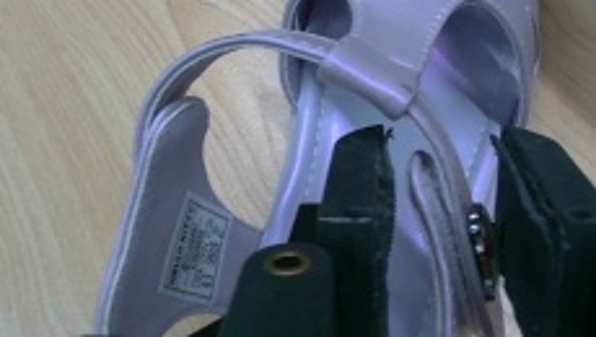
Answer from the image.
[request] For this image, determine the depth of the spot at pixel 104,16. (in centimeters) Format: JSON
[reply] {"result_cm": 19.6}
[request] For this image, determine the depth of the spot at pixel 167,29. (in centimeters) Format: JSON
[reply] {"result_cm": 19.0}
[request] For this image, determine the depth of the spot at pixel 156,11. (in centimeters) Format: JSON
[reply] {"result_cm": 19.4}
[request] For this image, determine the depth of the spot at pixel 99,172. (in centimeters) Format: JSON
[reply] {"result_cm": 16.9}
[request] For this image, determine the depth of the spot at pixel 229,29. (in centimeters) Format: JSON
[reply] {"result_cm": 18.6}
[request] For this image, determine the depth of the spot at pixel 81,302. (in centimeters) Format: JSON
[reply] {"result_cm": 15.3}
